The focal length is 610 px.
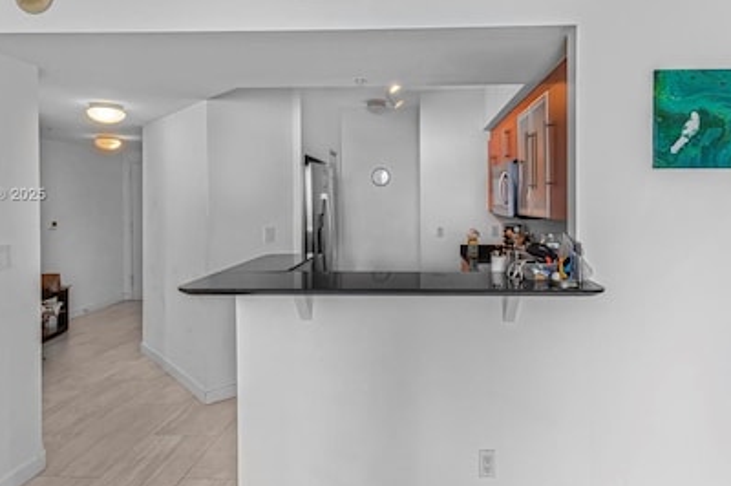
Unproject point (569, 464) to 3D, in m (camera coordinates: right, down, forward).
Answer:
(0.85, 0.92, 2.56)

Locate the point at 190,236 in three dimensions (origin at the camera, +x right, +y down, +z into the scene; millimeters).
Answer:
(-1326, -60, 4723)

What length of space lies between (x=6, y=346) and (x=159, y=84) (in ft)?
5.46

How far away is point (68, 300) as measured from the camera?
7.36 m

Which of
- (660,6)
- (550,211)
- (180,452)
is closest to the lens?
(660,6)

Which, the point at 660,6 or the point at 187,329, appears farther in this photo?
the point at 187,329

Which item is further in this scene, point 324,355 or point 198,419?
point 198,419

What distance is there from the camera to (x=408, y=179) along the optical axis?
22.5 feet

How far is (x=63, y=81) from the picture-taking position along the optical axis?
11.7ft

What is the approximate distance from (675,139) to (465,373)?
4.24ft

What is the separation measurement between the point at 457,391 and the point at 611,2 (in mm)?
1732

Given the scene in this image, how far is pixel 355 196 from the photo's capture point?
6892 millimetres

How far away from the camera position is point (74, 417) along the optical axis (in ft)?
14.1

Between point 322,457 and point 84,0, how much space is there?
85.8 inches

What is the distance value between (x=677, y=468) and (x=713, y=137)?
53.4 inches

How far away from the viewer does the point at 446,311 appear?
259 centimetres

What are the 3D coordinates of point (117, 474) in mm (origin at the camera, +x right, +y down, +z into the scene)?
(-1322, 1229, 3443)

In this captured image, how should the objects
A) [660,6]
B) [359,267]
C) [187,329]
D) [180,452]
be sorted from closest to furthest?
[660,6] → [180,452] → [187,329] → [359,267]

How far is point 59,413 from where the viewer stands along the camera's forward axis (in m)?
4.38

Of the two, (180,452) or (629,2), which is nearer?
(629,2)

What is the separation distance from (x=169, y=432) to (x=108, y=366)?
1.83 m

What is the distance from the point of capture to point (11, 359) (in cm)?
320

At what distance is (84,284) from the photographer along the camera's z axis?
7876mm
